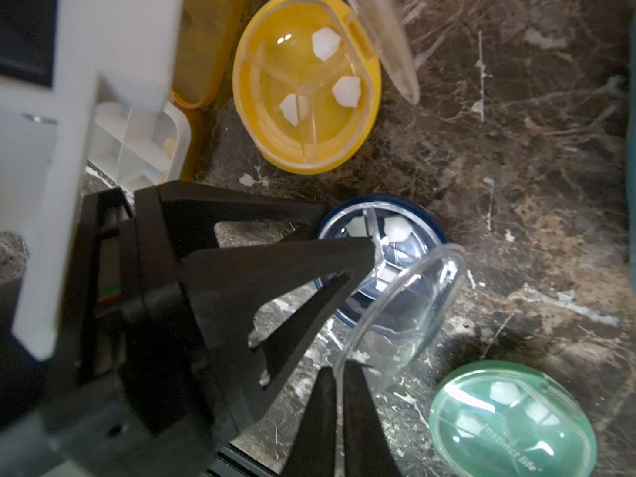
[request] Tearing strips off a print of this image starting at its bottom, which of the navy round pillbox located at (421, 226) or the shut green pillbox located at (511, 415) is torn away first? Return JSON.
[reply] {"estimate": "the shut green pillbox"}
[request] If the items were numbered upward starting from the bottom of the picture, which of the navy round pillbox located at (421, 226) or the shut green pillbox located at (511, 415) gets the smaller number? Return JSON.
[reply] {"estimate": "the shut green pillbox"}
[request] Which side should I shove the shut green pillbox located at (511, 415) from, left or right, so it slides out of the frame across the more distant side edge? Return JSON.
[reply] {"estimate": "right"}
